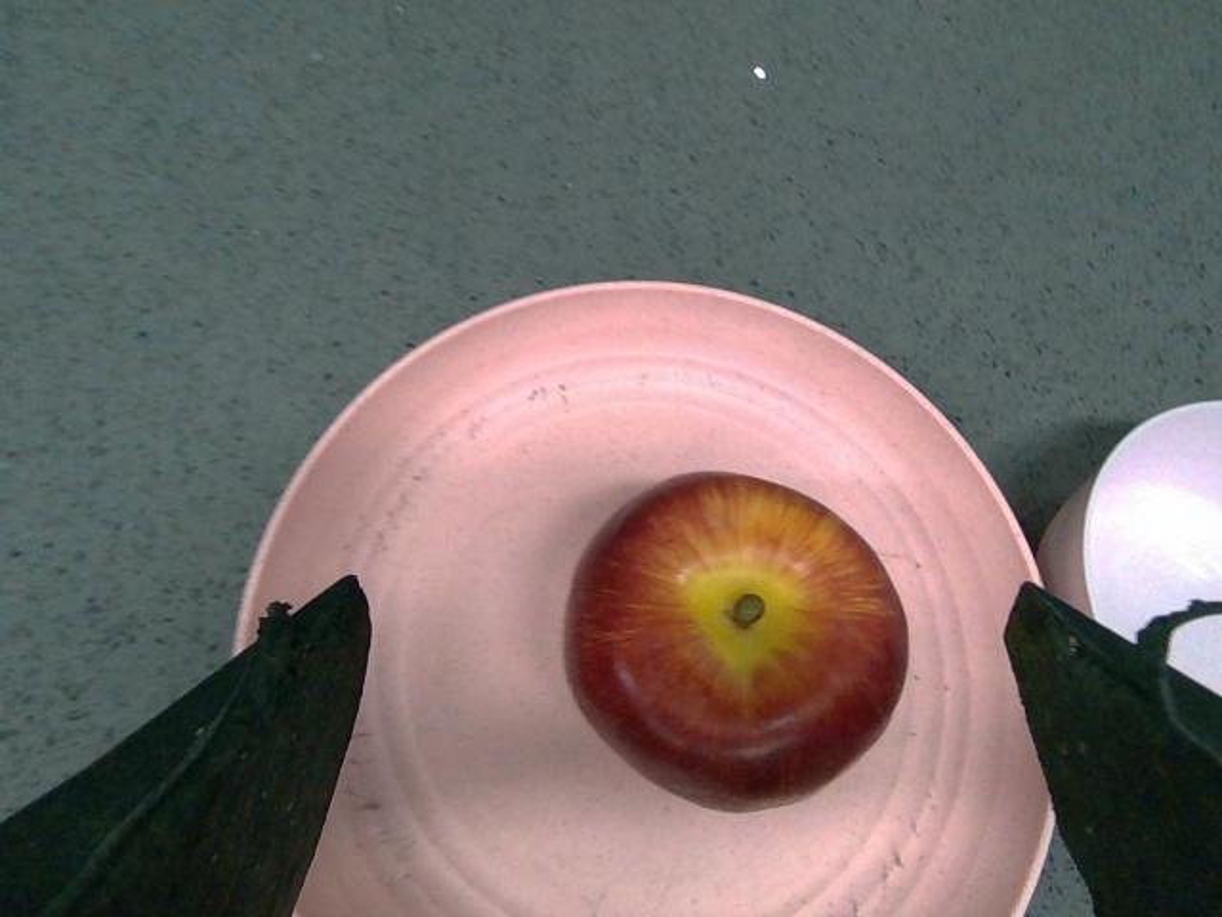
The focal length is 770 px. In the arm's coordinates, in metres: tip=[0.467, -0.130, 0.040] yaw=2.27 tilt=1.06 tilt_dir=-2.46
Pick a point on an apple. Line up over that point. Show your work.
Apple: pixel (736, 625)
Where the gripper would land: (639, 724)
Offset right in the picture ≈ 0.020 m
Offset up in the picture ≈ 0.019 m
Picture right, in the arm's axes = (cos(yaw), sin(yaw)) = (cos(2.27), sin(2.27)) = (-0.644, 0.765)
Picture up, in the arm's axes = (-sin(yaw), cos(yaw)) = (-0.765, -0.644)
Move = offset right · picture right + offset up · picture up = 0.020 · (-0.644, 0.765) + 0.019 · (-0.765, -0.644) = (-0.027, 0.003) m
Goal = tip + move = (0.467, -0.130) + (-0.027, 0.003) = (0.440, -0.127) m
Distance to move = √((-0.027)² + 0.003²) = 0.027 m
Lined up to begin with (within 0.02 m)? 0.027 ≥ 0.02, so no
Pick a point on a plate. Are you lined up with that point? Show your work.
Plate: pixel (461, 486)
Where the gripper would land: (639, 724)
Offset right in the picture ≈ -0.052 m
Offset up in the picture ≈ 0.081 m
Picture right, in the arm's axes = (cos(yaw), sin(yaw)) = (cos(2.27), sin(2.27)) = (-0.644, 0.765)
Picture up, in the arm's axes = (-sin(yaw), cos(yaw)) = (-0.765, -0.644)
Move = offset right · picture right + offset up · picture up = -0.052 · (-0.644, 0.765) + 0.081 · (-0.765, -0.644) = (-0.028, -0.092) m
Goal = tip + move = (0.467, -0.130) + (-0.028, -0.092) = (0.439, -0.222) m
Distance to move = √((-0.028)² + (-0.092)²) = 0.096 m
Lined up (within 0.02 m)? 0.096 ≥ 0.02, so no
